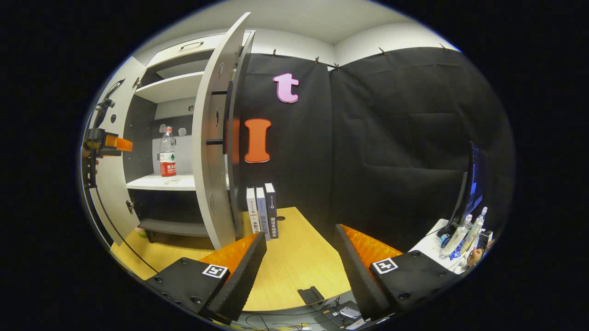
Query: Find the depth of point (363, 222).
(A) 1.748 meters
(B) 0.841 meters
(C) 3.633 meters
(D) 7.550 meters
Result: B
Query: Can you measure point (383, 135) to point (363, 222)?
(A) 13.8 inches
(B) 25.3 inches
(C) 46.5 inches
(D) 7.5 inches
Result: B
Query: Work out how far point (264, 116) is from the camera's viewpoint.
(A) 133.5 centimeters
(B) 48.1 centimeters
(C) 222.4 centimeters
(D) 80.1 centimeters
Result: D
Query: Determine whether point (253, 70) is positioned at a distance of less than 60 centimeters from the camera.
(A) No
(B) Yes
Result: A
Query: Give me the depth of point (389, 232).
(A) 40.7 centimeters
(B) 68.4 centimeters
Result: B
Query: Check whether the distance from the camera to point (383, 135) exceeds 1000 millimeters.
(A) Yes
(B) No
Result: B
